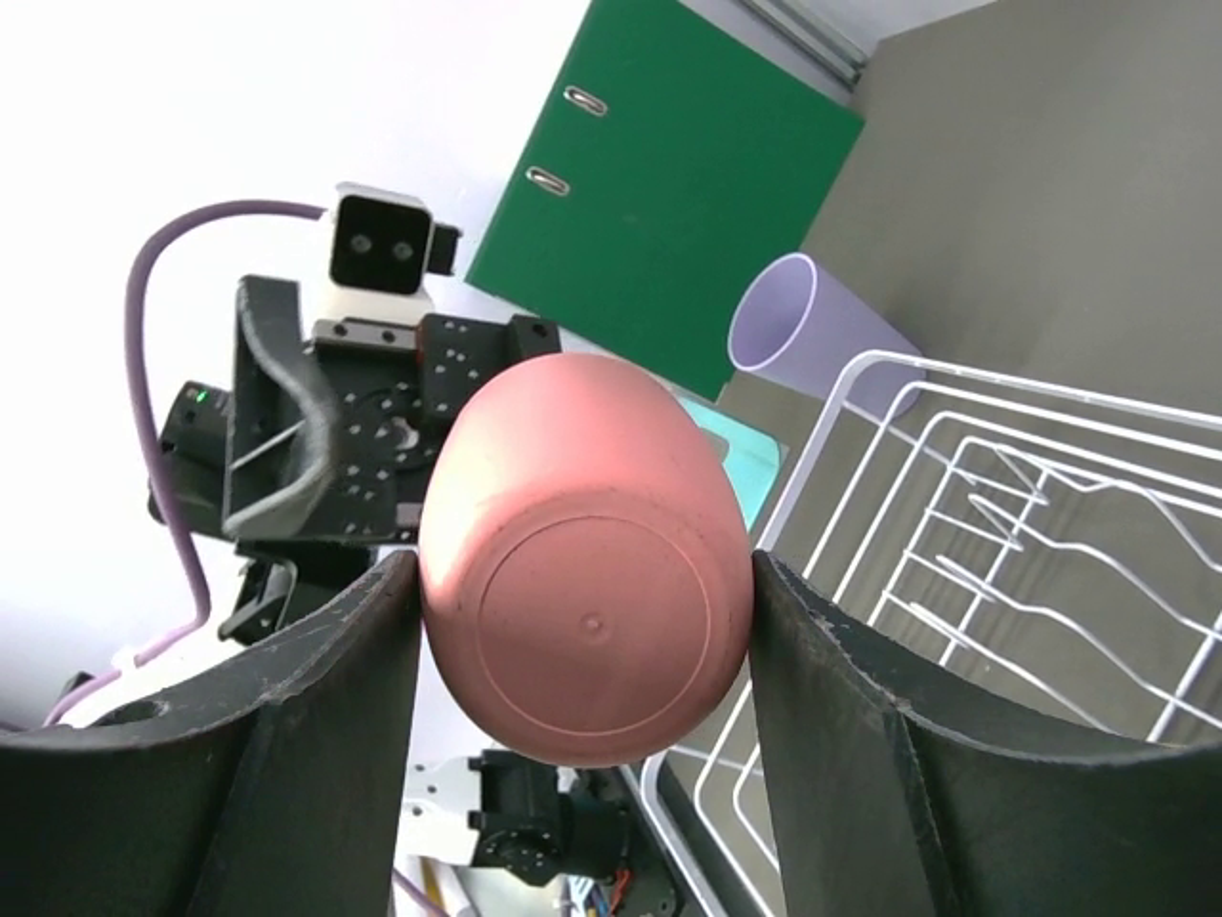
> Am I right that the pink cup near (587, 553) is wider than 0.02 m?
yes
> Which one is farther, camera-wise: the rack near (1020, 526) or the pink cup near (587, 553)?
rack
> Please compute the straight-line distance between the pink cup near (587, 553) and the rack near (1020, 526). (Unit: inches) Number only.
14.6
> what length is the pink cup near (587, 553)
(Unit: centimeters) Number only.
8.3
